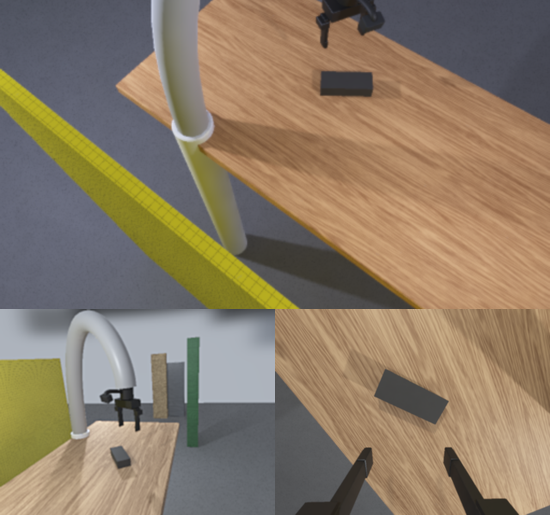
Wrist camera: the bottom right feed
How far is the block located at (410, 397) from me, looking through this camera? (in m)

Approximately 0.197 m

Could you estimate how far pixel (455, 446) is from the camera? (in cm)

Approximately 25.9 cm

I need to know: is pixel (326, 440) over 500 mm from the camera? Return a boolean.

True

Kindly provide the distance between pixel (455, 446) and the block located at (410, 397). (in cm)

Approximately 15.0 cm

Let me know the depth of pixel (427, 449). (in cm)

Approximately 25.8 cm

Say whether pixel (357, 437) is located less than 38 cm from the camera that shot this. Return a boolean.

True

